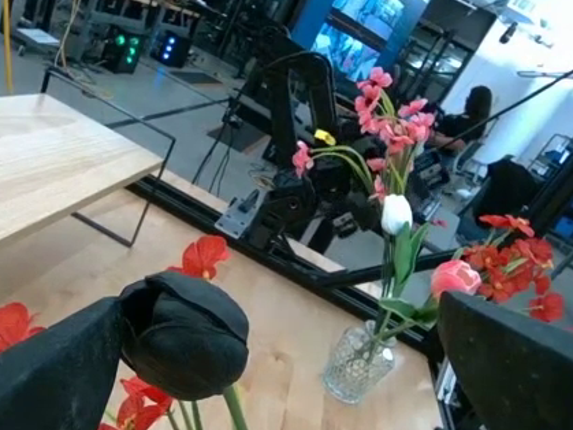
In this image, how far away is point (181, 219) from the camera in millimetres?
789

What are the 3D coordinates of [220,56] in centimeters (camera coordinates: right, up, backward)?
(-70.7, 167.7, -471.0)

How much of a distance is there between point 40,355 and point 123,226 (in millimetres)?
641

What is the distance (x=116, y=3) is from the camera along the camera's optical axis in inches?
164.37

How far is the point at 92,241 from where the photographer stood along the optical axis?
1.970ft

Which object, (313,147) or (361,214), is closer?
(361,214)

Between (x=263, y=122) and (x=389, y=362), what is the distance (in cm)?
92.4

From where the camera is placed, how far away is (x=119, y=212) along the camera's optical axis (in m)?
0.70

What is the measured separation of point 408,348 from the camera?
2.564 feet

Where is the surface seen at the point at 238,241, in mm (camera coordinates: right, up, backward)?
(-88, -48, -793)

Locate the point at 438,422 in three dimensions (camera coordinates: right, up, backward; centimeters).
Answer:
(21.1, -29.1, -63.4)

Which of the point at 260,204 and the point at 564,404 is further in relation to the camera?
the point at 260,204

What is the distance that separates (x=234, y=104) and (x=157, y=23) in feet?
12.04

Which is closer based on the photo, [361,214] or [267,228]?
[361,214]

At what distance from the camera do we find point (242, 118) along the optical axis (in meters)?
1.40

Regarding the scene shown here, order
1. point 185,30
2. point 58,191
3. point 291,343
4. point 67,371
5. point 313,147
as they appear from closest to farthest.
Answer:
point 67,371 < point 58,191 < point 291,343 < point 313,147 < point 185,30

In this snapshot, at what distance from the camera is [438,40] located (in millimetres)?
4313

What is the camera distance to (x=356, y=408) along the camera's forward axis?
571 millimetres

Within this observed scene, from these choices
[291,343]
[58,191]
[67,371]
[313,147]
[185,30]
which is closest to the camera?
[67,371]

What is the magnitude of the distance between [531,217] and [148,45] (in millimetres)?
4587

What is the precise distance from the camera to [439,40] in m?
4.31

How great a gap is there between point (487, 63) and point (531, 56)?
0.40m

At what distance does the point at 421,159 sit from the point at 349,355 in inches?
11.31
